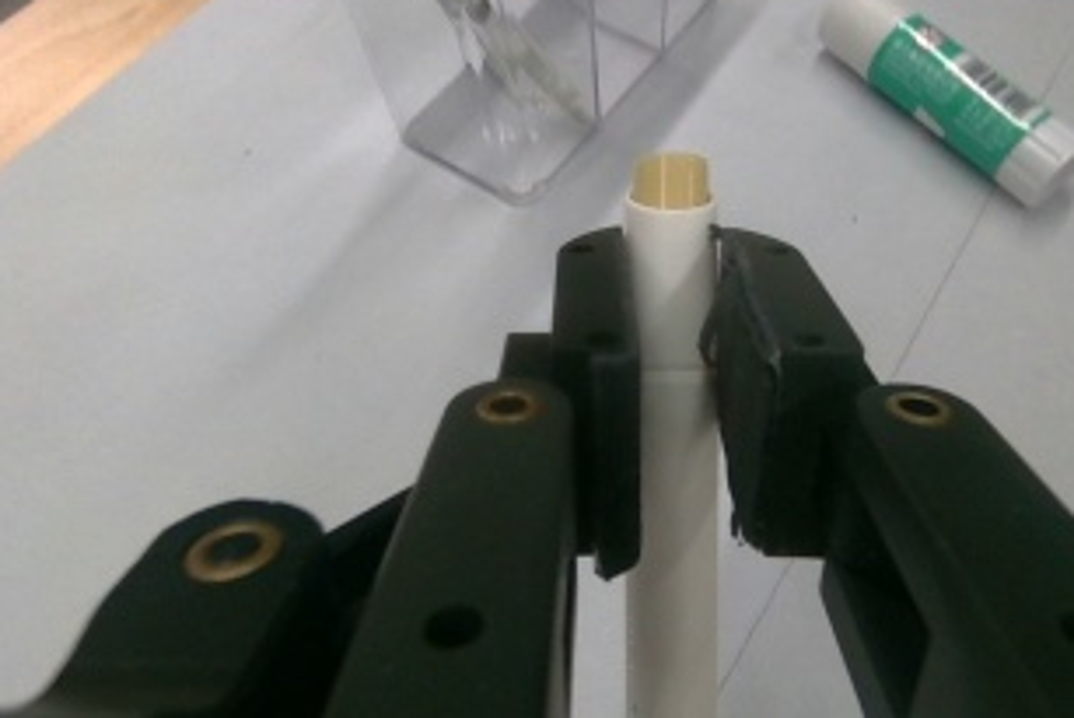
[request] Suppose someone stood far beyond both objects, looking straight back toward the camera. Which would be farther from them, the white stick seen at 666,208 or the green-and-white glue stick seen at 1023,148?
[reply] The white stick.
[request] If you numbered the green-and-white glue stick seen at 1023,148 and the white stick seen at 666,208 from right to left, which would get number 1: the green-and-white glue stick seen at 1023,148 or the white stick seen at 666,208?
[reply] The green-and-white glue stick.
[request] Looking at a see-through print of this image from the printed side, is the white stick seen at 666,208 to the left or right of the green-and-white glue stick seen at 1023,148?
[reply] Left.
